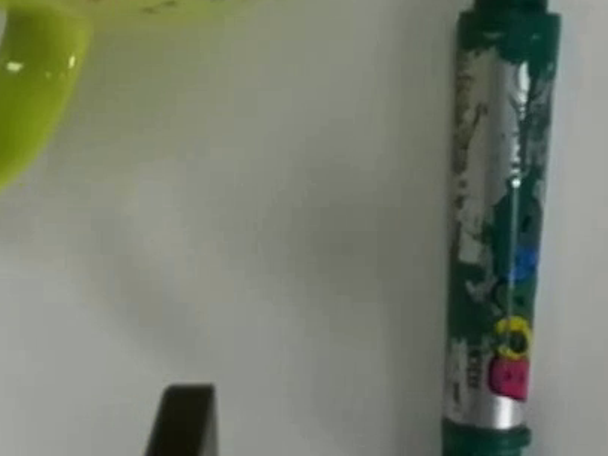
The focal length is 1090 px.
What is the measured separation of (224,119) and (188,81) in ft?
0.037

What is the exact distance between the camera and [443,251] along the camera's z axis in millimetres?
233

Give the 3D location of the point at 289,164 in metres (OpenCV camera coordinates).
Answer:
(-0.003, -0.013, 0.235)

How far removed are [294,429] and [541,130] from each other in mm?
86

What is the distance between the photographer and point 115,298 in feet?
0.804

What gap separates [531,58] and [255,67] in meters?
0.059

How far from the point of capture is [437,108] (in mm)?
229

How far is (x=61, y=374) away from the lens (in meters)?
0.250

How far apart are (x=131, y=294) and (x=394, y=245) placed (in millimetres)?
60

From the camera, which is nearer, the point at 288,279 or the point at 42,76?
the point at 42,76

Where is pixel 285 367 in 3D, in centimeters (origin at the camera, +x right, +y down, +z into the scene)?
(-0.4, 3.1, 24.1)

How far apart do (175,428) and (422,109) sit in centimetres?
11.1

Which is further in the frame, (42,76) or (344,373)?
(344,373)

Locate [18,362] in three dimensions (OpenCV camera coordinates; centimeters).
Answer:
(-6.6, 3.1, 25.1)

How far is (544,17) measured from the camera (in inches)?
8.27

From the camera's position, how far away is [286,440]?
0.801ft

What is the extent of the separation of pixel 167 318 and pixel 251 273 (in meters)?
0.022

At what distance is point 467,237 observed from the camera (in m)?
0.217

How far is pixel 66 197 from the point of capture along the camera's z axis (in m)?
0.243

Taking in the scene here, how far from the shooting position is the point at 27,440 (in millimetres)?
253
